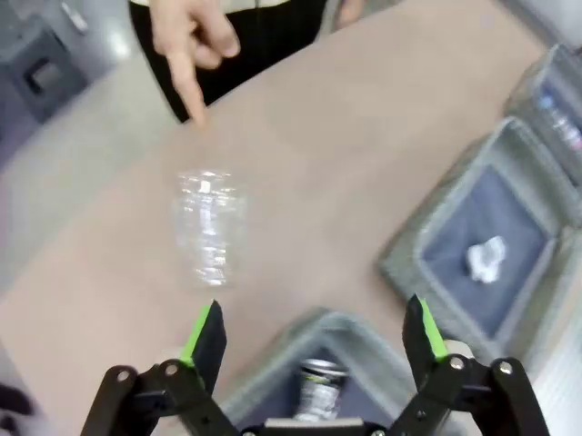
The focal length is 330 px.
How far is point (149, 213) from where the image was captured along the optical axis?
0.367 m

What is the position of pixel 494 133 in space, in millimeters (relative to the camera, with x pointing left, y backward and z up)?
(-251, -351, 112)

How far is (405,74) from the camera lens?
46.2cm

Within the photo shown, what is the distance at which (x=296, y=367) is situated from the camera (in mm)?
330

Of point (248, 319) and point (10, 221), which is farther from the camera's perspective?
point (10, 221)

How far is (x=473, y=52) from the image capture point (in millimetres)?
505

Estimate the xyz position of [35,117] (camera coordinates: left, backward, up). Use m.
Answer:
(1.395, -1.315, 0.570)

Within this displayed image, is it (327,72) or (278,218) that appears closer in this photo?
(278,218)

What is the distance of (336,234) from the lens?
0.381 m

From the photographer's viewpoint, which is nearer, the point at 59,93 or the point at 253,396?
the point at 253,396

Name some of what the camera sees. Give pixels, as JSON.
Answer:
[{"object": "clear plastic container", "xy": [210, 227]}]

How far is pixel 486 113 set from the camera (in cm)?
46.3

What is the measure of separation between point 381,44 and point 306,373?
1.612 feet

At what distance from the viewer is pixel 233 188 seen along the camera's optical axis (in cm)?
38.4

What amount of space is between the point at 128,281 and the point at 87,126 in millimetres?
1391

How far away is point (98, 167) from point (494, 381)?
156.8cm

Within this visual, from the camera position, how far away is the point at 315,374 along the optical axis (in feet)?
0.971

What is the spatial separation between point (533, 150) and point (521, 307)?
0.220 metres
